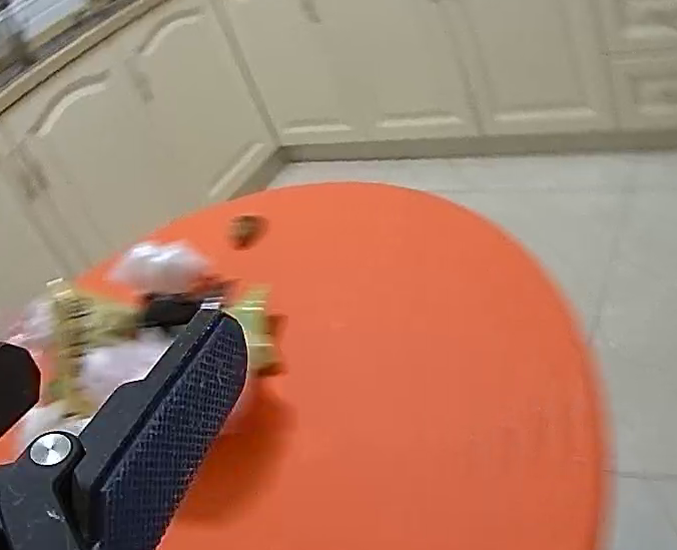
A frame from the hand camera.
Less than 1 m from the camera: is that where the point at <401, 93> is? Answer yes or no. No
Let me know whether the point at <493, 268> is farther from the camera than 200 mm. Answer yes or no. Yes
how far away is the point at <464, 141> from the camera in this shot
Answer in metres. 1.715 m
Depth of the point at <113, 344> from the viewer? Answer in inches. 16.1 in
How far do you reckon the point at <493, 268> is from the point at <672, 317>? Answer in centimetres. 88.4 cm
